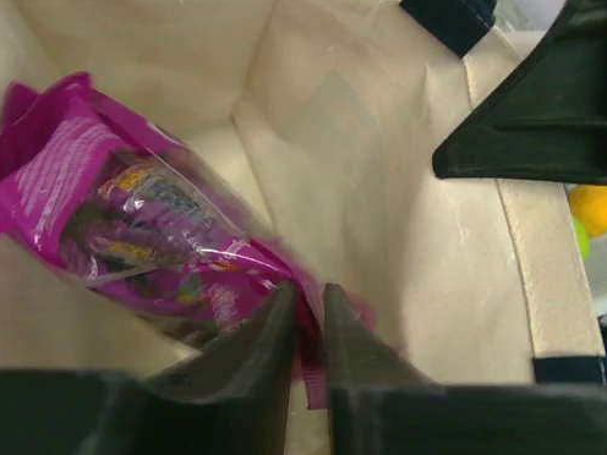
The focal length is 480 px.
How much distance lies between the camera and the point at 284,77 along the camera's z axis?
0.320 metres

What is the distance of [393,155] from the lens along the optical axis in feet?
0.862

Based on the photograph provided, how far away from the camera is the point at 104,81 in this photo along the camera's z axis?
0.938 ft

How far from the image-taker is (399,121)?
0.256 meters

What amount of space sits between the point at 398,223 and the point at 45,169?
0.573 feet

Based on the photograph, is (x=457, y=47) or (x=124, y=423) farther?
(x=457, y=47)

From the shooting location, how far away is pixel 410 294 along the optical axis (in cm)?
24.9

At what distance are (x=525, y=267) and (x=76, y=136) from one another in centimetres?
18.3

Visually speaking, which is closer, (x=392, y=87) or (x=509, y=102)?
(x=509, y=102)

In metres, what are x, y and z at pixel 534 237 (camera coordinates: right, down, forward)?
(0.103, 0.005, 0.208)

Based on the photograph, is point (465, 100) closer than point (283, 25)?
Yes

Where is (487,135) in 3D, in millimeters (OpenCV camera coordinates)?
(81, -41, 208)

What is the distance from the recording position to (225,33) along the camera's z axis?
277mm

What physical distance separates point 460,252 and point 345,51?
0.127m

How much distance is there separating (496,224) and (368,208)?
88 mm

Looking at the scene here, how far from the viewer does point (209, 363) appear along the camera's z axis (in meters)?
0.083

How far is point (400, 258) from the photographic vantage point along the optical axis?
25.8cm
